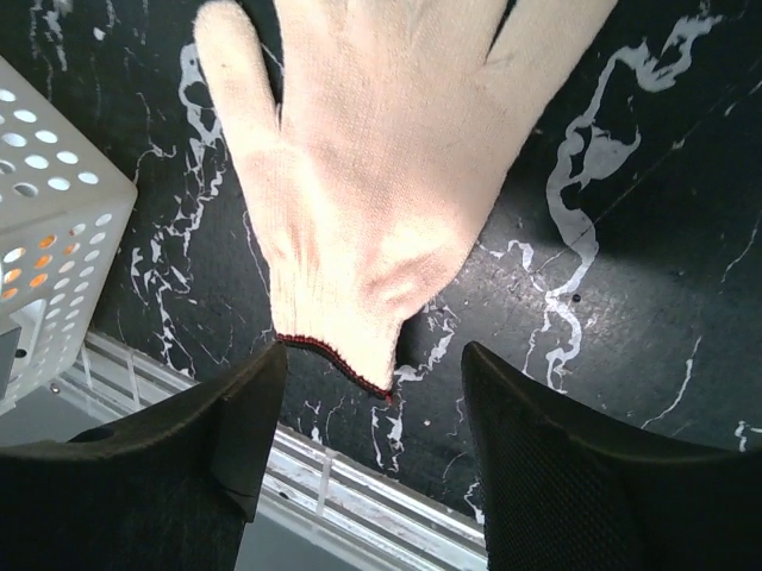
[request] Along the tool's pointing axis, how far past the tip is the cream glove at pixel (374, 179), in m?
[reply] Approximately 0.072 m.
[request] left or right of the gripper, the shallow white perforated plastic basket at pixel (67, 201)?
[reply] Should be left.
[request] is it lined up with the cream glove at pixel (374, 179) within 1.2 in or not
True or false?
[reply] true
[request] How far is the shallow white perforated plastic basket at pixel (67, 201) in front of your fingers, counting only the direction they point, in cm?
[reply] Something like 9.0 cm.
